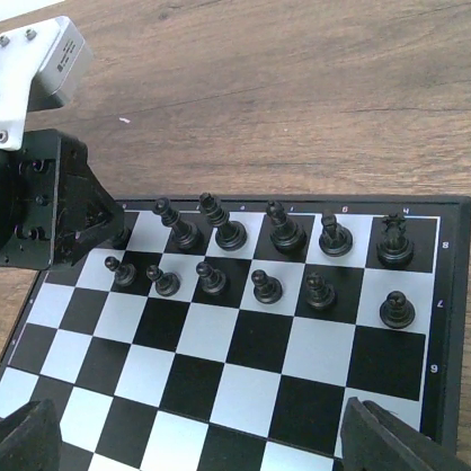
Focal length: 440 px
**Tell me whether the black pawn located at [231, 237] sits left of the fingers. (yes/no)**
no

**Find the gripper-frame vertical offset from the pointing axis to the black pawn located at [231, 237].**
down by 0.022 metres

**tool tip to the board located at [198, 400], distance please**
0.145 metres

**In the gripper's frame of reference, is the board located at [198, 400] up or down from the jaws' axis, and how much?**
down by 0.092 metres

